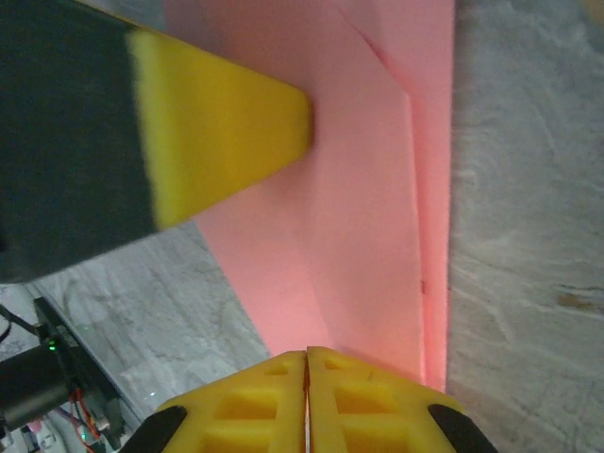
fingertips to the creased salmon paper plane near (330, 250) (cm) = 3
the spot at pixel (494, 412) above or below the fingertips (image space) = below
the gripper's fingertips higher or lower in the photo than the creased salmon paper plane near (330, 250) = lower
